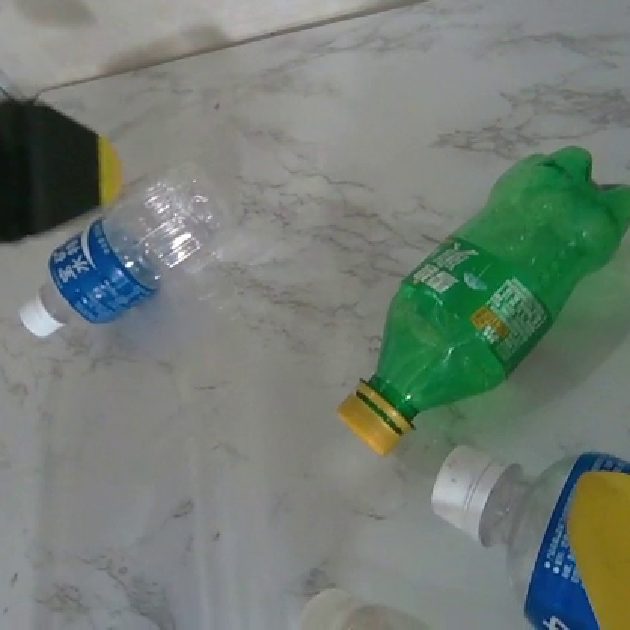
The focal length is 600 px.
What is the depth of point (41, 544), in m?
0.345
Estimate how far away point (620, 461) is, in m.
0.194
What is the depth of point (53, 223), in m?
0.267
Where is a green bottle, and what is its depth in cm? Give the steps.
Pixel: (493, 299)
Endpoints: (356, 433), (594, 181)
Size in pixels = √((594 − 356)² + (433 − 181)²) = 347 px
Actual size ≈ 15.0 cm
Depth = focal length × actual size / size in pixels = 600 × 15.0 / 347 = 25.9 cm
